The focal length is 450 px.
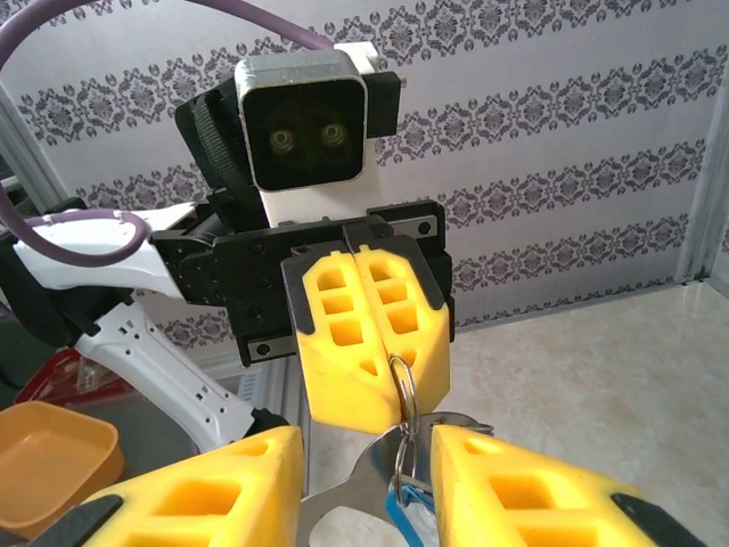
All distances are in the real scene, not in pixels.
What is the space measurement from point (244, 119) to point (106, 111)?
0.586m

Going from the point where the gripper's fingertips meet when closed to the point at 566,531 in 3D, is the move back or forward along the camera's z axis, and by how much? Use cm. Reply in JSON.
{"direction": "back", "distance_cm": 3.6}

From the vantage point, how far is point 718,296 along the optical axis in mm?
739

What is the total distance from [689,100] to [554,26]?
0.257 meters

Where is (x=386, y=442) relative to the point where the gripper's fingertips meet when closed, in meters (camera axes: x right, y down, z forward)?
(0.006, 0.011, 0.033)

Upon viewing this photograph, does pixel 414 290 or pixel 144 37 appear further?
pixel 144 37

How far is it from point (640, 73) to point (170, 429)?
0.906 meters

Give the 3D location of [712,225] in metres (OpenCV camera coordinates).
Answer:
(0.604, -0.092, 0.769)

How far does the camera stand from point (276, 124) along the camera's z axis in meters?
0.157

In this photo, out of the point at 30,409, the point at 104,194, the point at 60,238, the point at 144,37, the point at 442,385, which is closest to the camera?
the point at 442,385

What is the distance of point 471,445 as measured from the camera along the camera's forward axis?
81 mm

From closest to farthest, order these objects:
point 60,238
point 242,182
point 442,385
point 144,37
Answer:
point 442,385, point 242,182, point 60,238, point 144,37

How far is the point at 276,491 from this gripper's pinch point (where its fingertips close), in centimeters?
2.6

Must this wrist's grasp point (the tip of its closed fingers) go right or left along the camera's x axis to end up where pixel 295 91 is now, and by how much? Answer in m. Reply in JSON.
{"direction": "left", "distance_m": 0.024}

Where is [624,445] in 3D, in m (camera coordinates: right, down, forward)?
(0.329, 0.211, 0.560)

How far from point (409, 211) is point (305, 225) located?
0.161 ft

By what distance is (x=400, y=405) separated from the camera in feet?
0.416

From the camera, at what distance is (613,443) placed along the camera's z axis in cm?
56.5

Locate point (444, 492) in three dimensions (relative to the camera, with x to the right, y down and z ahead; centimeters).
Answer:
(1.4, 3.8, 8.0)

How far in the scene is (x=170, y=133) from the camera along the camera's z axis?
2.089ft

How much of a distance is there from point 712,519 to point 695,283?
17.78 inches

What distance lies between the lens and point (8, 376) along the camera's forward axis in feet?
7.444

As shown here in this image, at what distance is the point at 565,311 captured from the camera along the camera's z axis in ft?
2.568

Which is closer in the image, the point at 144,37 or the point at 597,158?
the point at 144,37

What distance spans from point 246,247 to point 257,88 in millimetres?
60

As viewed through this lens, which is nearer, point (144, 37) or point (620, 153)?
point (144, 37)

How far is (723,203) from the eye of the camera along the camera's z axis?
29.22 inches
